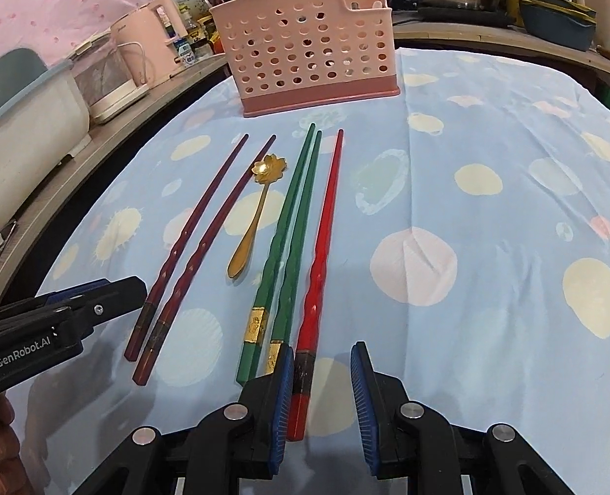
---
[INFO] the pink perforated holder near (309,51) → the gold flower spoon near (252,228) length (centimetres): 21.5
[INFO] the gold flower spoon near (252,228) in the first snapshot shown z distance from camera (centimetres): 19.7
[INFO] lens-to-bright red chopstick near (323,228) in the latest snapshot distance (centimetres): 18.0
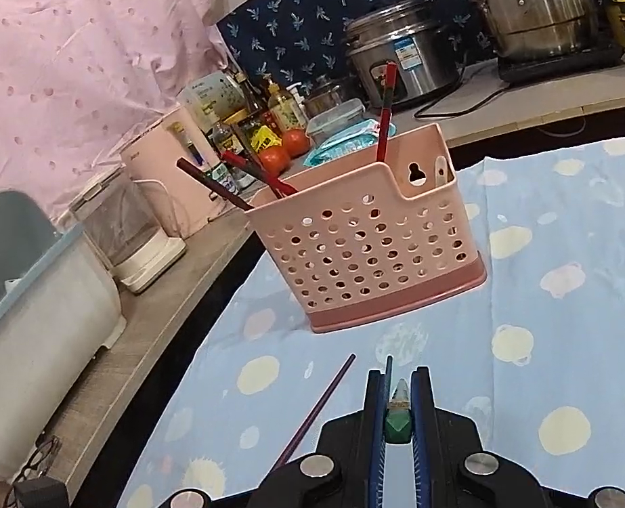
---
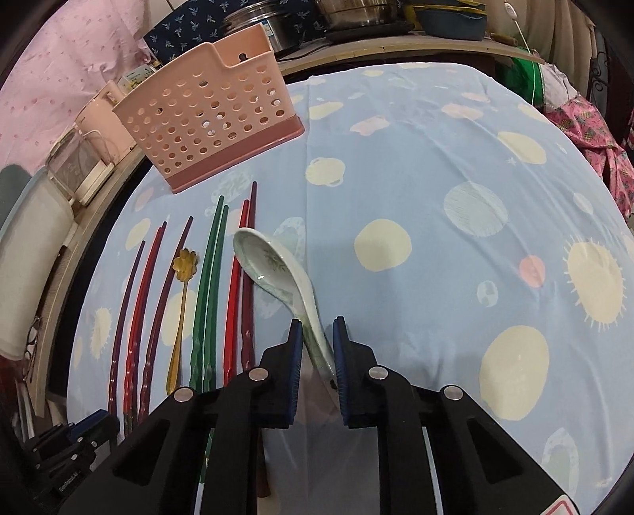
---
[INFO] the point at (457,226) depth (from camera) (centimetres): 13.1
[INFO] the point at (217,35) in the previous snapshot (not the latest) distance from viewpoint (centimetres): 130.1
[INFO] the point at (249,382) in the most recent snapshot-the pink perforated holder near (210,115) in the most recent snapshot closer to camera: point at (249,382) in the most recent snapshot
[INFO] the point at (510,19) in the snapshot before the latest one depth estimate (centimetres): 68.8
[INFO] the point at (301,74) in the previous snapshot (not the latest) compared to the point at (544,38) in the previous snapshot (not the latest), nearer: point at (544,38) in the previous snapshot (not the latest)
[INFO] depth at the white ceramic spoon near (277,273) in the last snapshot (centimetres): 14.4
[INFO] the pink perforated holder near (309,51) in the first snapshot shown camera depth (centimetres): 27.7
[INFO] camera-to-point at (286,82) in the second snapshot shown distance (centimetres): 138.6
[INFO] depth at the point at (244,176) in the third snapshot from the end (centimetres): 24.3
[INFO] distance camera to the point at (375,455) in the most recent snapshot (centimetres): 8.6
